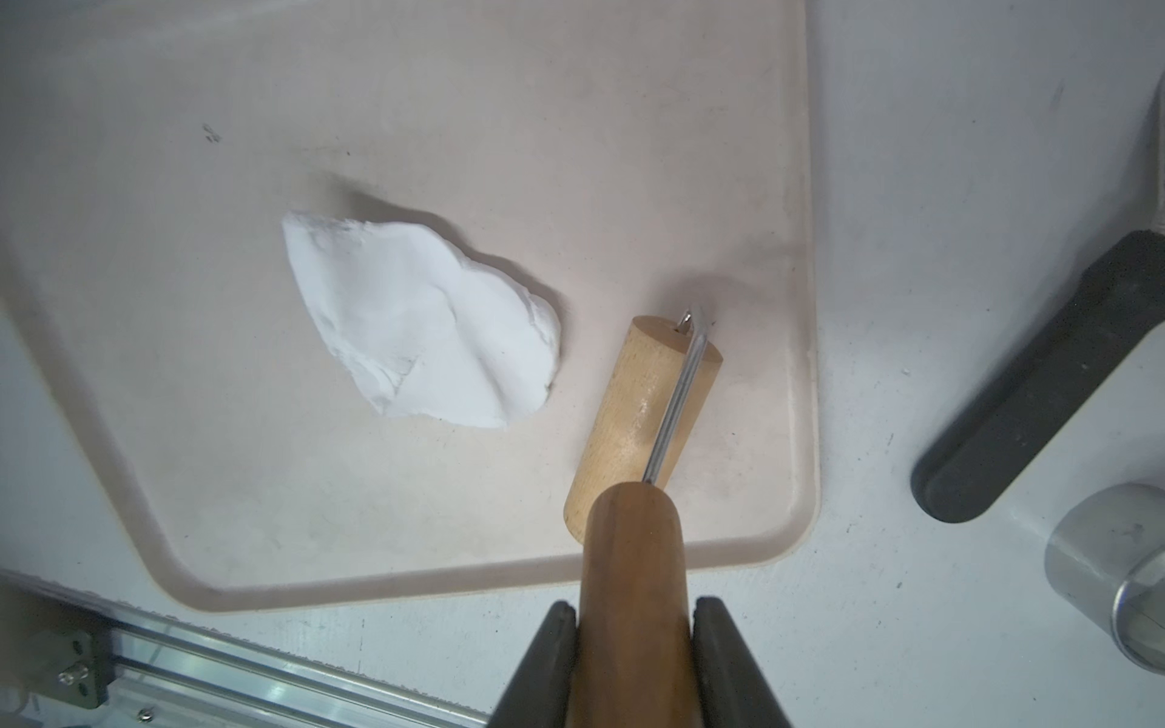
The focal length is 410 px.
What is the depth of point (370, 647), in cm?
26.3
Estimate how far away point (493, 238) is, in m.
0.186
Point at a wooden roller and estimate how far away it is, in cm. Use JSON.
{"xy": [630, 410], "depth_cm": 15.4}
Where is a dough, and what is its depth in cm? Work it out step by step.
Pixel: (422, 328)
Edges: (306, 308), (560, 340)
Size in the image = √((560 - 306)² + (340 - 308)²) = 256 px
True size ≈ 10.7 cm
Depth = focal length × true size / size in the image = 410 × 10.7 / 256 = 17.1 cm
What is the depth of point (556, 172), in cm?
17.8
